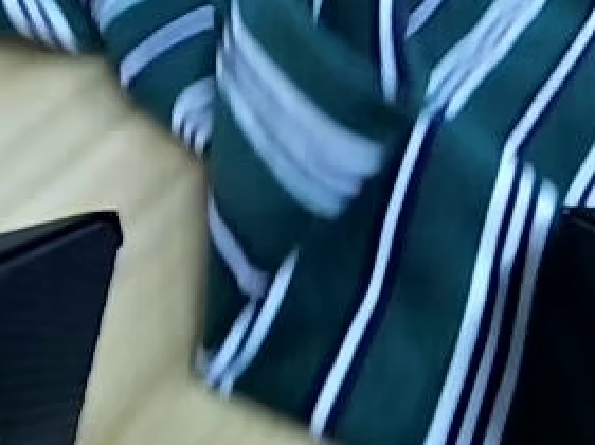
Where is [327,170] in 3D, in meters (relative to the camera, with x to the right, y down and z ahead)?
(0.005, -0.009, 0.113)

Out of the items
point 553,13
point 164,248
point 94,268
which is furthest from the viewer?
point 553,13

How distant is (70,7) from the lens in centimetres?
14.5

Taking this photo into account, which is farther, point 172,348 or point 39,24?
point 39,24

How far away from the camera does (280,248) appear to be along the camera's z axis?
11.3 centimetres

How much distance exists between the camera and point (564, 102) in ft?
0.475

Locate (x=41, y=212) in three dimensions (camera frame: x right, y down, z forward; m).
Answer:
(-0.050, -0.002, 0.123)

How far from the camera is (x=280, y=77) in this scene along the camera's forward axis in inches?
4.61

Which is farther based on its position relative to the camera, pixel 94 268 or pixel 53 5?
pixel 53 5

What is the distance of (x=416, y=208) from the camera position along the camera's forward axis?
111 millimetres

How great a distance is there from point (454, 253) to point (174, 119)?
6.4 cm

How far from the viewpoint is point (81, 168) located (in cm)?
13.0

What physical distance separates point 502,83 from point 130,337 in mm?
100

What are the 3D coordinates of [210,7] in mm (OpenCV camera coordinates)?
(-19, -47, 139)

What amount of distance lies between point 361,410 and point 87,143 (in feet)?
0.258

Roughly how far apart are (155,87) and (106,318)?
0.052 meters

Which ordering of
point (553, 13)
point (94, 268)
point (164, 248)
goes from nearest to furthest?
point (94, 268) < point (164, 248) < point (553, 13)

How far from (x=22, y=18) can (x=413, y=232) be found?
100 mm

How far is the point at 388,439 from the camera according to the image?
99 millimetres

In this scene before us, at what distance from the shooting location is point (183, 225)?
12.4 centimetres

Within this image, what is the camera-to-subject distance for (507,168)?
0.367ft

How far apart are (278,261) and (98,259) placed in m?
0.034
